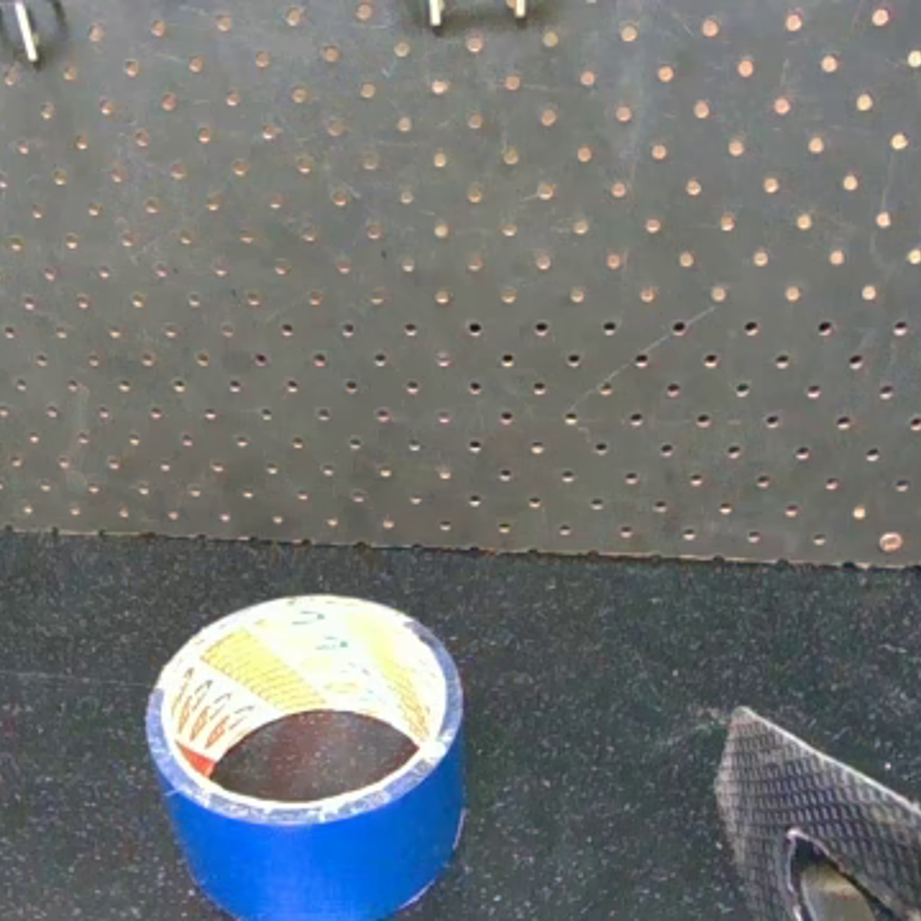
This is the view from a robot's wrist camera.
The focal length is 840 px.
The blue tape roll seen at [305, 750]: lateral and vertical shift needed to align the TCP, in inches? Number only. Count right and down as positive.
-0.7, 5.9
How much further along its pointing direction must the tool tip go to reach the level of the blue tape roll seen at [305, 750], in inches? Number only.
5.3
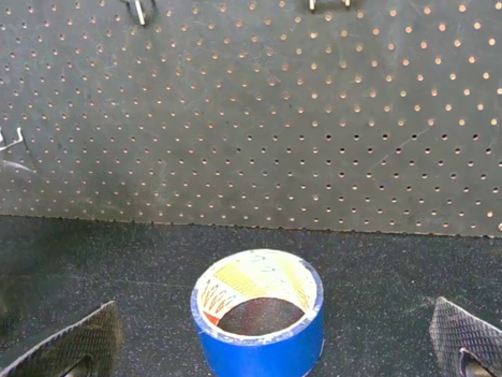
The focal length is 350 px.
The tape roll seen at [256, 312]: lateral and vertical shift needed to align the TCP, in inches? Number only. Positive means right and down.
-0.7, 5.8
How much further along its pointing direction must the tool tip go to reach the level of the pegboard seen at [363, 130], in inches? Number only.
9.5
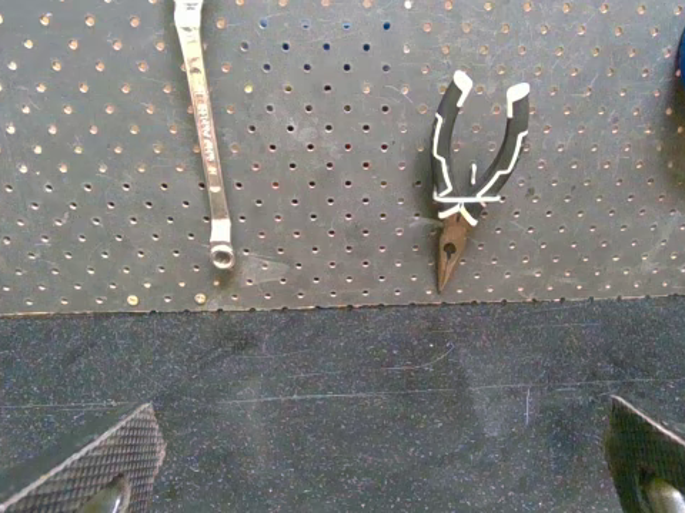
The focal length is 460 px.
The wrench seen at [203, 128]: lateral and vertical shift needed to align the TCP, in inches? Number only. Use signs: + is right and down.
-4.9, -0.6
How much further along its pointing direction must the tool tip go to reach the level of the wrench seen at [203, 128], in inches? Number only.
9.1
